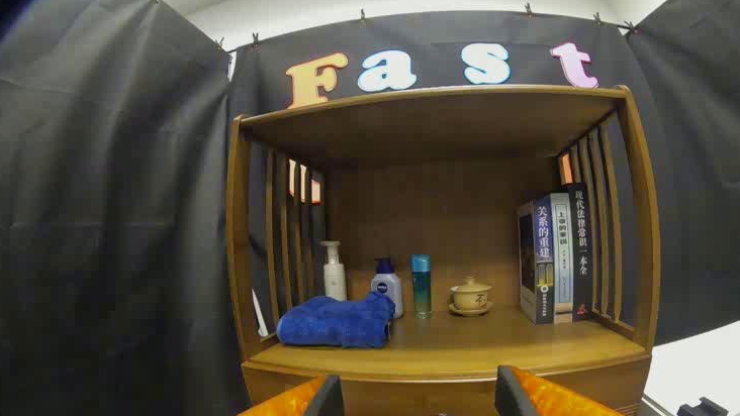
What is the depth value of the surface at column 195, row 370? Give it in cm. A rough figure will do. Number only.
96
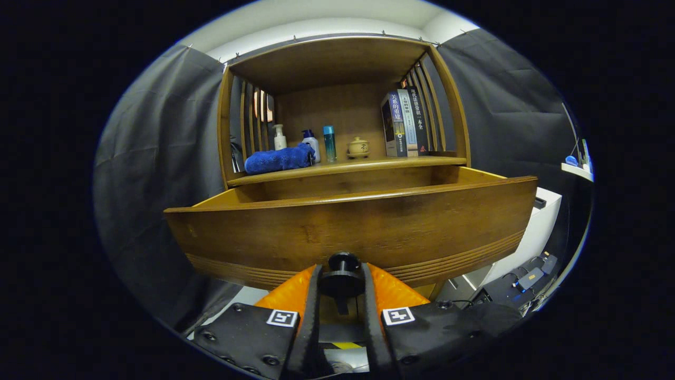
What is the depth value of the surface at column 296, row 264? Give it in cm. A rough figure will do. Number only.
17
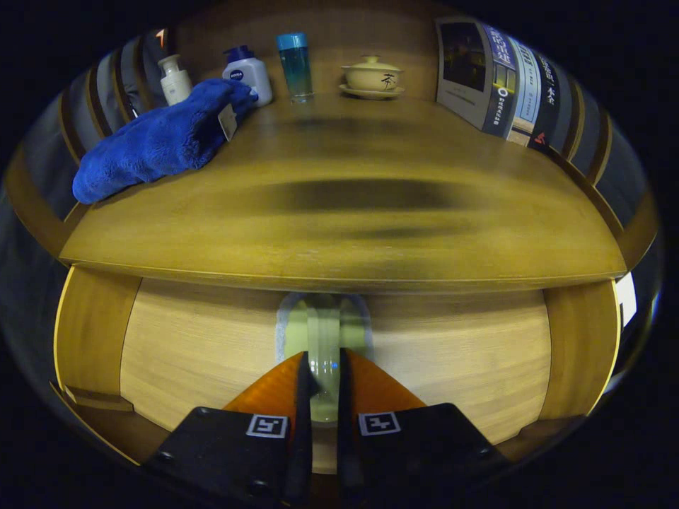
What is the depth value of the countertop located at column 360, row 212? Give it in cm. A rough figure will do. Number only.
10
